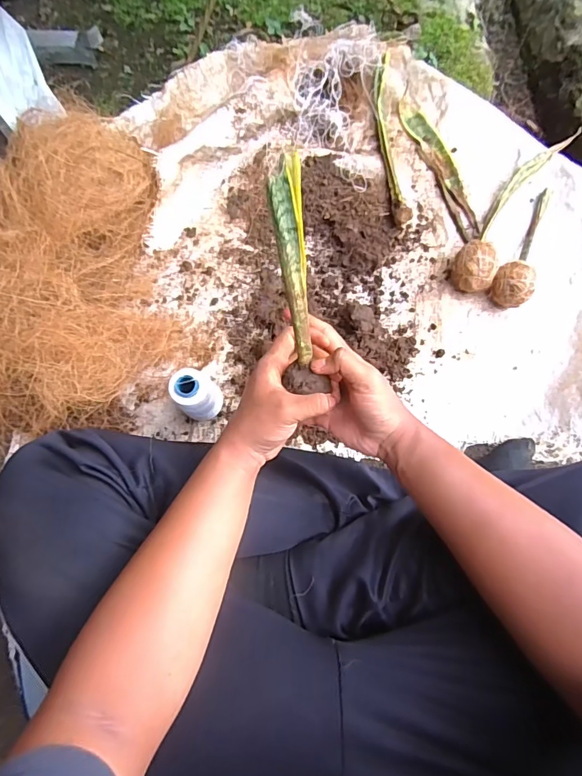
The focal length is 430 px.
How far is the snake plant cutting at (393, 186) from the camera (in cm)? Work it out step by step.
Endpoints: (379, 63), (401, 226)
Physical size ≈ 26.3 cm
Size in the image = √((401 - 379)² + (226 - 63)²) = 164 px
Distance = focal length × physical size / size in the image = 430 × 26.3 / 164 = 69.0 cm
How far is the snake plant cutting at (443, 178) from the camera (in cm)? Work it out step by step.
Endpoints: (404, 97), (478, 237)
Physical size ≈ 25.3 cm
Size in the image = √((478 - 404)² + (237 - 97)²) = 158 px
Distance = focal length × physical size / size in the image = 430 × 25.3 / 158 = 68.9 cm
